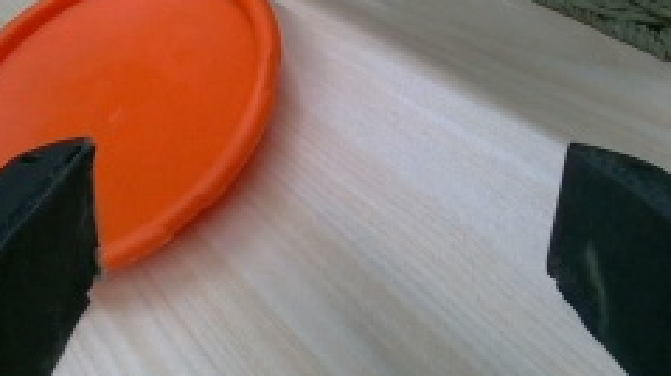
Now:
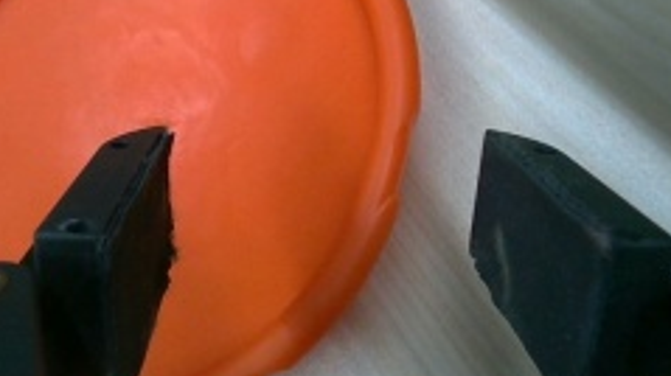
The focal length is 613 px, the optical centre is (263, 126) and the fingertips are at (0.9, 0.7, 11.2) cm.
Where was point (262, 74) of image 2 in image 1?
[187, 88]
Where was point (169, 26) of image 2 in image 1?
[125, 61]
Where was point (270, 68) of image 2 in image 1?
[192, 83]
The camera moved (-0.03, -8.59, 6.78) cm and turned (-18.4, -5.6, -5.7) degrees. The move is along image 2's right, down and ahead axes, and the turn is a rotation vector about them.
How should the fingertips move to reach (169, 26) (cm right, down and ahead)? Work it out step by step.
Same point in image 1: (125, 61)
Lens distortion: small
Without the rotation = (125, 61) rotated by (18.4, 5.6, 5.7) degrees = (195, -161)
Parallax in y = -161 − 26 = -187 px
Pixels from centre = -161 − 126 = -287 px
Depth = (focal length × move down − pixels from centre × move ahead) / parallax = (613 × (-8.59) − (-287) × 6.78) / (-187) = (-5265.67 − (-1945.86)) / (-187) = -3319.81 / (-187) = 17.8 cm
Right of the camera = (x − centre x) × depth / focal length = (169 − 263) × 17.8 / 613 = -2.7 cm
Down from the camera = (y − centre y) × depth / focal length = (26 − 126) × 17.8 / 613 = -2.9 cm
Offset = (right, down, depth) − fingertips = (-2.7, -2.9, 17.8) − (0.9, 0.7, 11.2) = (-3.6, -3.6, 6.6) cm
Between the fingers? no
